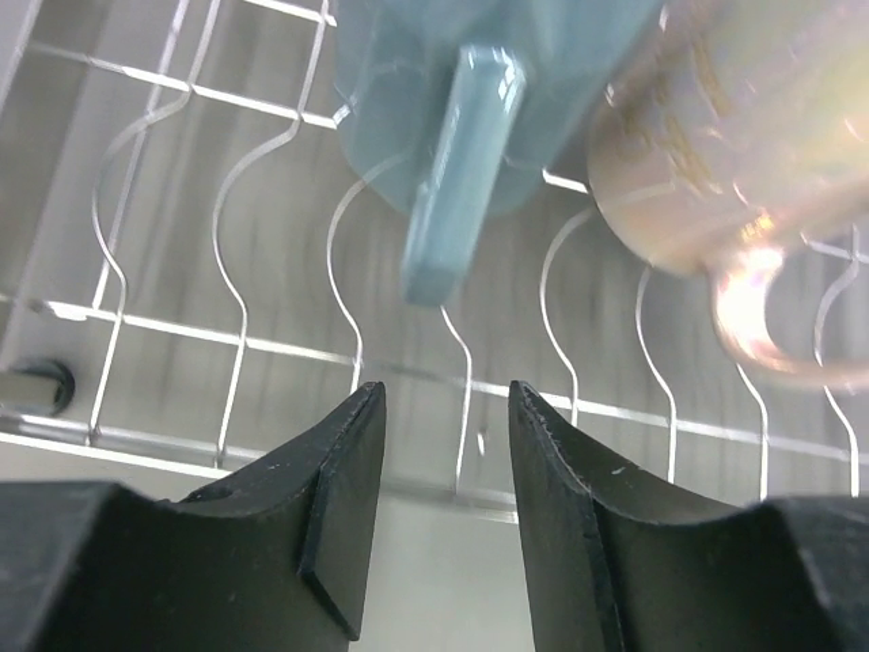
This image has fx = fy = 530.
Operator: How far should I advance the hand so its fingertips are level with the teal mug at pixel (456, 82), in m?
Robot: 0.029
